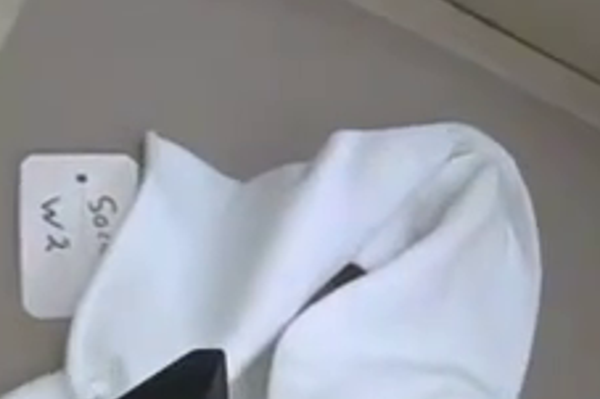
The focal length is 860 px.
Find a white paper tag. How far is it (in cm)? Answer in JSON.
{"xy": [75, 186], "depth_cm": 26.6}
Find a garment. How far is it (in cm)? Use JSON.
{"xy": [374, 368], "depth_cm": 26.9}
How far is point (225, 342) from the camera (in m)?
0.252
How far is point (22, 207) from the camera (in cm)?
26.2
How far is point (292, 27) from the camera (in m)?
0.297
